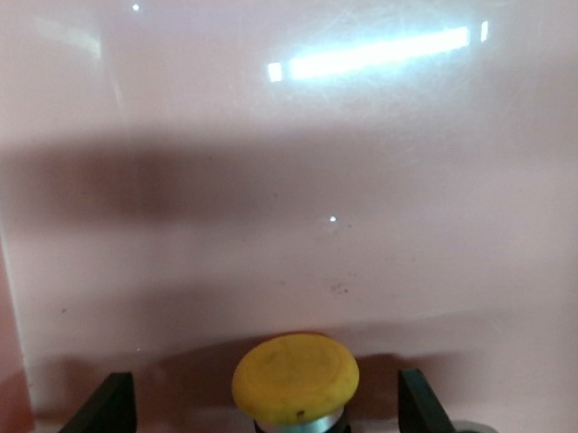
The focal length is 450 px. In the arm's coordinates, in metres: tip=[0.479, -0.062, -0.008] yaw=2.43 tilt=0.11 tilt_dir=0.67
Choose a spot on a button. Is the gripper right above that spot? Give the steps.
Button: pixel (297, 386)
Where the gripper would land: (267, 381)
Gap right in the picture ≈ 0.012 m
Gap up in the picture ≈ 0.018 m
Picture right, in the arm's axes = (cos(yaw), sin(yaw)) = (cos(2.43), sin(2.43)) = (-0.757, 0.653)
Picture up, in the arm's axes = (-sin(yaw), cos(yaw)) = (-0.653, -0.757)
Move = gap right × picture right + gap up × picture up = 0.012 × (-0.757, 0.653) + 0.018 × (-0.653, -0.757) = (-0.021, -0.006) m
New position = tip + move = (0.479, -0.062) + (-0.021, -0.006) = (0.458, -0.068) m
Distance to move = √((-0.021)² + (-0.006)²) = 0.022 m
Lined up (within 0.02 m)? 0.022 ≥ 0.02, so no
